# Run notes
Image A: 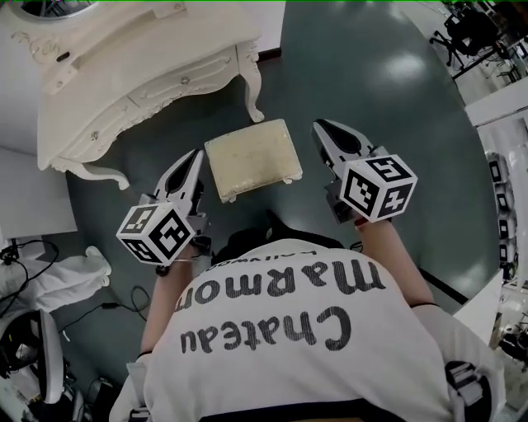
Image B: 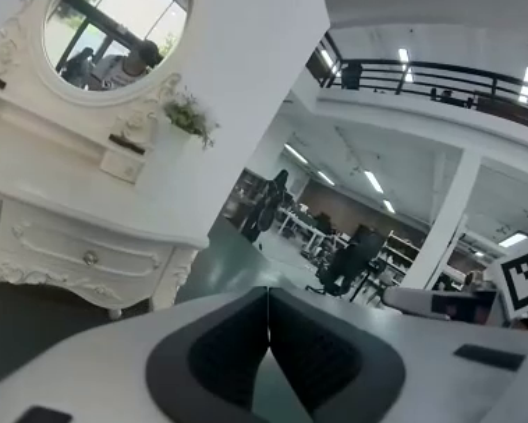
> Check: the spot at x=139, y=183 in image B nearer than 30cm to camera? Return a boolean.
False
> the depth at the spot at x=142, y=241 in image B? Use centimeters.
Around 45.3cm.
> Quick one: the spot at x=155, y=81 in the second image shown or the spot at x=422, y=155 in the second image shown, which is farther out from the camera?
The spot at x=422, y=155 in the second image shown.
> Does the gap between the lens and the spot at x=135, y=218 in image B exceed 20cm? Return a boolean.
True
